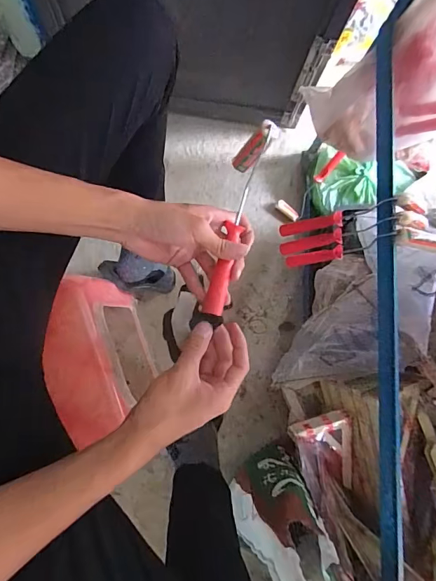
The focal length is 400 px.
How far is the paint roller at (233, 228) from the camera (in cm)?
46.7
